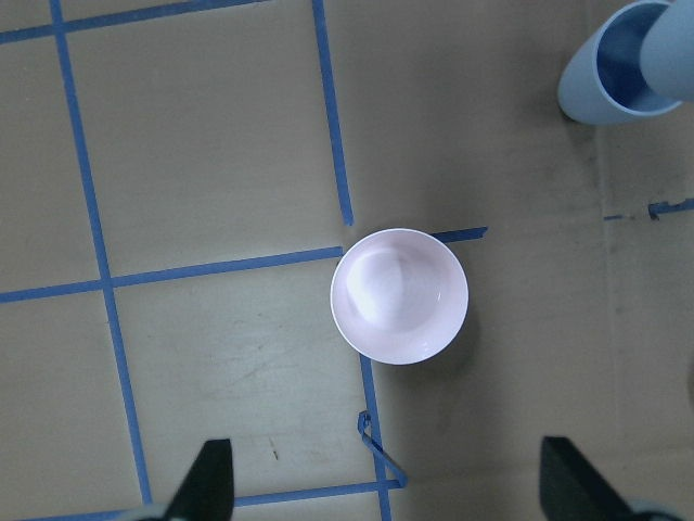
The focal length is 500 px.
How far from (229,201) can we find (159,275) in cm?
9.8

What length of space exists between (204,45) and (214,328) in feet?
0.862

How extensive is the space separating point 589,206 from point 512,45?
163 millimetres

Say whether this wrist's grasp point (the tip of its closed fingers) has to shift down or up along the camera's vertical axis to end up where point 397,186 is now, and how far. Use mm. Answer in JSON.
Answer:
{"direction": "up", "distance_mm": 127}

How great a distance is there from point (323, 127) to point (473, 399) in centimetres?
29.7

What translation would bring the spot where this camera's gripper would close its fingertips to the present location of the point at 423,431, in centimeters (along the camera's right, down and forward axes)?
(5.9, 11.0, 33.3)

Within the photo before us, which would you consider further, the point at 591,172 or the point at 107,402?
the point at 107,402

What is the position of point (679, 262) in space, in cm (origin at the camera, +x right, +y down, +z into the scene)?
(30.7, 0.2, 46.8)

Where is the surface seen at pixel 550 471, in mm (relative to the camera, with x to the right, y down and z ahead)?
(55, 59, 138)

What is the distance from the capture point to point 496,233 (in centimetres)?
46.9

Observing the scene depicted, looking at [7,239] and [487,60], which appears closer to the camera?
[487,60]

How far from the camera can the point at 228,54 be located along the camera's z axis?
0.455m

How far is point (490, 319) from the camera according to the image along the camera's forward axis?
18.83 inches

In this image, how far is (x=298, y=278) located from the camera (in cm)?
47.8

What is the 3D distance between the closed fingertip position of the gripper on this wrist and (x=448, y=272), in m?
0.300

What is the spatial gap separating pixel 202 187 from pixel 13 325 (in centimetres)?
23.3

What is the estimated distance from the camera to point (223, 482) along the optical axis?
13.5 cm

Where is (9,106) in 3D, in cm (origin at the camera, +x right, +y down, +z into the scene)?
(-31.9, -14.2, 46.4)

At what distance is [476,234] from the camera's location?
469mm

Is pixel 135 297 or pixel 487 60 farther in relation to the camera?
pixel 135 297

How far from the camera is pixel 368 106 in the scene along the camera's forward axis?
1.501ft

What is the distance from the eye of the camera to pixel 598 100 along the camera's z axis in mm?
375

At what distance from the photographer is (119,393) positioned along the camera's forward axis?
1.626ft

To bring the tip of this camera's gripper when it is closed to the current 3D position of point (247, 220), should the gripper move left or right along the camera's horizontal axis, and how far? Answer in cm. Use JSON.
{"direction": "left", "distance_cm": 11.0}

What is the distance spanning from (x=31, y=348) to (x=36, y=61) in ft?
0.897
